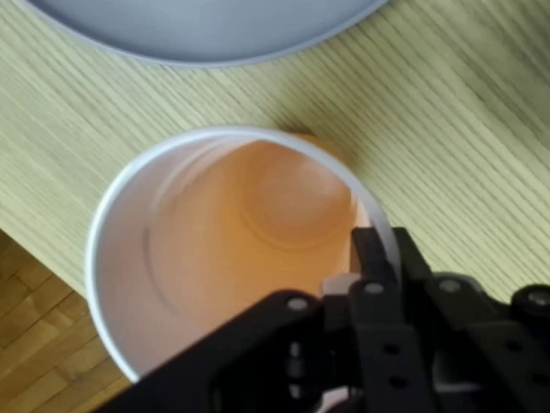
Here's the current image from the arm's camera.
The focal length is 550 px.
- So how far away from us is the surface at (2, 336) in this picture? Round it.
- 52 in.
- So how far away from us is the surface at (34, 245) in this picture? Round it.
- 13 in.
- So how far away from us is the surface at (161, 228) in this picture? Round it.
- 8 in.
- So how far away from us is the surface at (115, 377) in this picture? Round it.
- 51 in.
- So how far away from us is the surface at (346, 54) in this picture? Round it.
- 10 in.
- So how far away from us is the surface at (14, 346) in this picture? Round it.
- 52 in.
